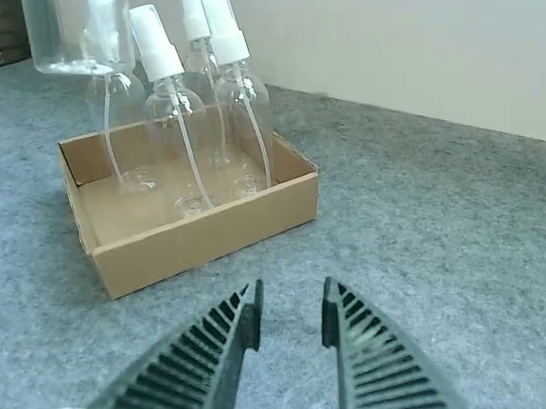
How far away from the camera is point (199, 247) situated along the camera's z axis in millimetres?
275

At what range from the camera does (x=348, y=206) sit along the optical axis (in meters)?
0.329

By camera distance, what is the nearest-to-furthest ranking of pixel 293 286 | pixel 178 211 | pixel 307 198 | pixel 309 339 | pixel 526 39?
pixel 309 339 → pixel 293 286 → pixel 307 198 → pixel 178 211 → pixel 526 39

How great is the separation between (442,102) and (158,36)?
0.293m

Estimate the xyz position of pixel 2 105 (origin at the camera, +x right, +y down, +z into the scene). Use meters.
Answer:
(-0.313, -0.115, 0.513)

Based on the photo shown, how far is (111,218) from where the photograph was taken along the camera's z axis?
329mm

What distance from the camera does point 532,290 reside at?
254 mm

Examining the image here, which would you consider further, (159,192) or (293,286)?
(159,192)

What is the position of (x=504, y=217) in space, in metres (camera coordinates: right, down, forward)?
(0.171, 0.010, 0.308)

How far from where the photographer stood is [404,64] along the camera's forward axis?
1.401 ft

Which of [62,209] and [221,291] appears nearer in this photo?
[221,291]

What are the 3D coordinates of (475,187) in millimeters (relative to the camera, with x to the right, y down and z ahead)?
(164, -14, 339)

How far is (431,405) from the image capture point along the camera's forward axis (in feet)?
0.256

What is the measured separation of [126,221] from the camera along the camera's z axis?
325 mm

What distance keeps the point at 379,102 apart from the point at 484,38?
0.390ft

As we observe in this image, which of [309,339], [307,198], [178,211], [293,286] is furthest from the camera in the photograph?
[178,211]

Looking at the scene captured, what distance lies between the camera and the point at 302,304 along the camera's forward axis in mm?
256

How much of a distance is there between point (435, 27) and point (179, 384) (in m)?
0.404

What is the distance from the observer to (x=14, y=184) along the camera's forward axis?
0.375m

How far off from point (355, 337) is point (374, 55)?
398 mm

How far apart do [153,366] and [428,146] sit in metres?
0.355

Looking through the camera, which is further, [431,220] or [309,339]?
[431,220]

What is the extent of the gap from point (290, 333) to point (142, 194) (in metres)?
0.180
